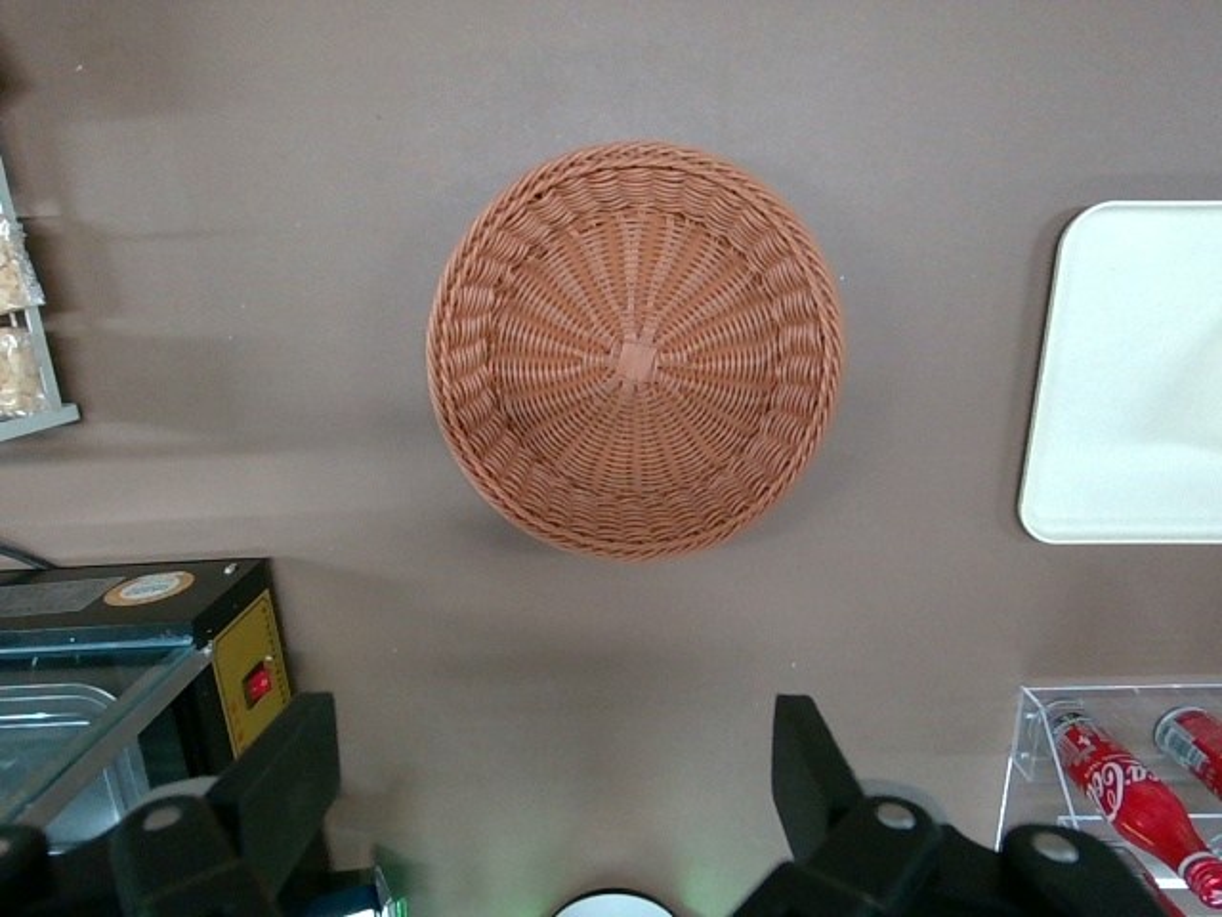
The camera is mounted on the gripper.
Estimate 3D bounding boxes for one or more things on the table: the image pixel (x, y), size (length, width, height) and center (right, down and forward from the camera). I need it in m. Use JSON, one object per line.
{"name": "round wicker basket", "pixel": [636, 348], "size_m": [0.284, 0.280, 0.055], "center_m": [0.016, -0.073, 0.547]}

